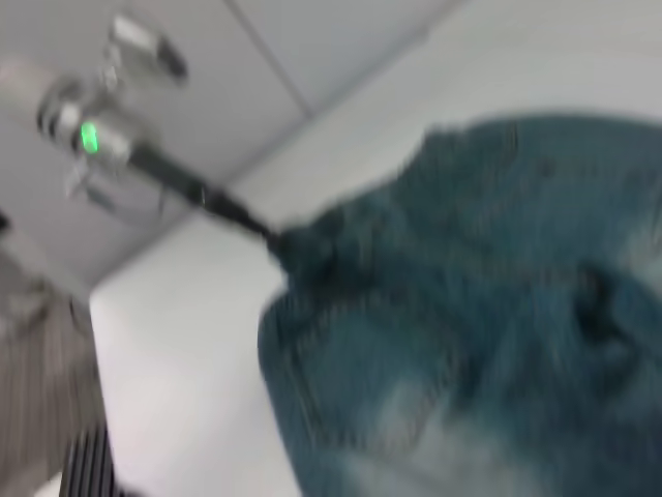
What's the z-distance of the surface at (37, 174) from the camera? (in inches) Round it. Approximately 30 inches.
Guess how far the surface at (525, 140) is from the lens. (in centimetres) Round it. Approximately 53 centimetres.
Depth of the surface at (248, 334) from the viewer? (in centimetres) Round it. Approximately 55 centimetres.
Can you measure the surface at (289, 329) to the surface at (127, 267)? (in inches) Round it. Approximately 16 inches.
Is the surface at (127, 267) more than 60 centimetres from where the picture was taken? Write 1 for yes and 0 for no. 1
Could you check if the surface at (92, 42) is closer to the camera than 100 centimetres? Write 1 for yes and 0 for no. 1
